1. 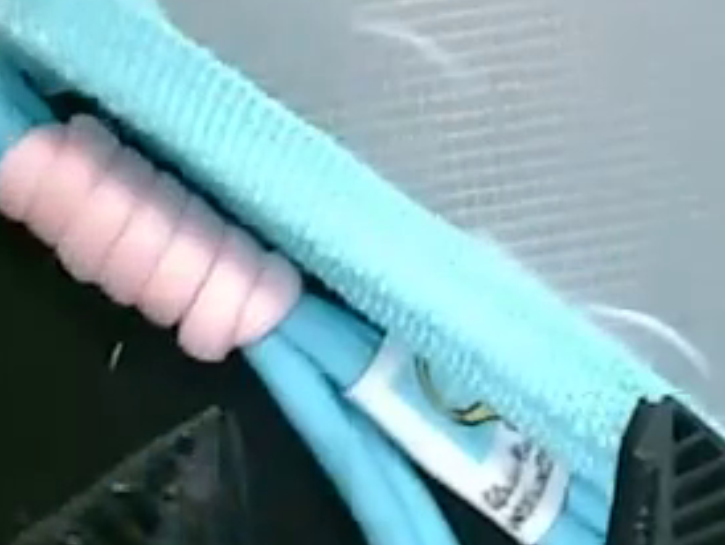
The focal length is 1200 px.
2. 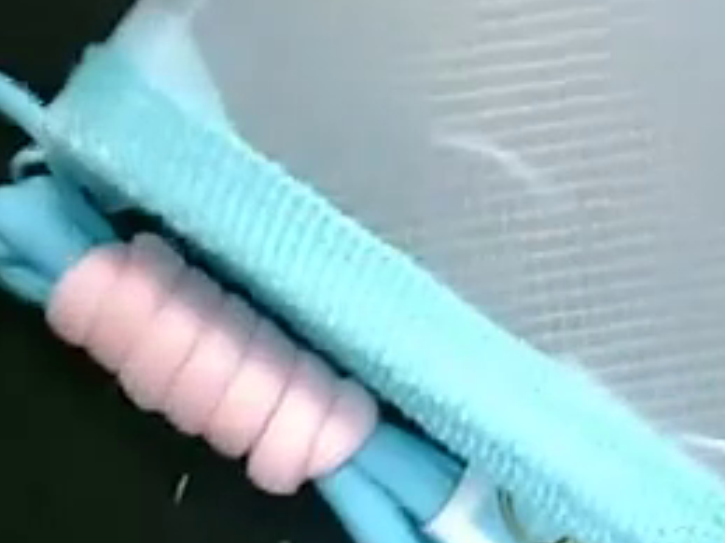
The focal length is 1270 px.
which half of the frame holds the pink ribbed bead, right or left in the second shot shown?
Left.
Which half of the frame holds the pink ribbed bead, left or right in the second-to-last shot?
Left.
